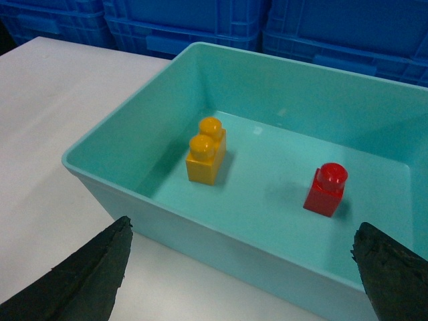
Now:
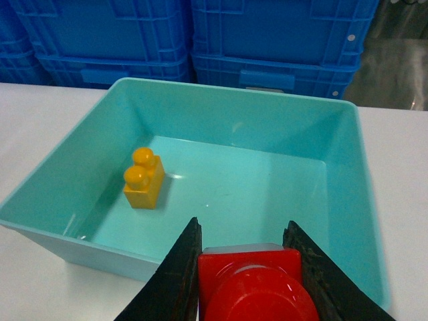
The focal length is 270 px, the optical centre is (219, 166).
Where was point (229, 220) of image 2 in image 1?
[294, 211]
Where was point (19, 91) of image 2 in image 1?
[83, 51]
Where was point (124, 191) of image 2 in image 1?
[186, 160]
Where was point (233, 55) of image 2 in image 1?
[310, 37]
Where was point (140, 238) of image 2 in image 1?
[195, 213]
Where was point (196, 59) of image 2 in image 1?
[267, 38]
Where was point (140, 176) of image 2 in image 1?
[206, 146]
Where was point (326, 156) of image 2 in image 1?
[411, 160]
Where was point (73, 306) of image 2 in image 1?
hidden
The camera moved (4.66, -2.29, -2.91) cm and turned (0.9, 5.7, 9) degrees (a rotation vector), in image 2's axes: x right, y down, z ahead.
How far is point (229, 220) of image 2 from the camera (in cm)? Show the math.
In image 1: (294, 211)
Lens distortion: small
Without the rotation = (294, 211) rotated by (-0.9, -5.7, -9) degrees = (272, 204)
Parallax in x = 272 - 229 = 43 px
Pixels from centre = 272 - 219 = 53 px
Depth = (focal length * move right - pixels from centre * move ahead) / parallax = (270 * 4.66 - 53 * (-2.91)) / 43 = (1258.2 - (-154.23)) / 43 = 1412.43 / 43 = 32.8 cm
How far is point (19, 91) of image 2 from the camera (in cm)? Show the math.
In image 1: (83, 51)
Lens distortion: small
Without the rotation = (83, 51) rotated by (-0.9, -5.7, -9) degrees = (31, 75)
Parallax in y = 75 - 91 = -16 px
Pixels from centre = 75 - 166 = -91 px
Depth = (focal length * move down - pixels from centre * move ahead) / parallax = (270 * (-2.29) - (-91) * (-2.91)) / (-16) = (-618.3 - 264.81) / (-16) = -883.11 / (-16) = 55.2 cm
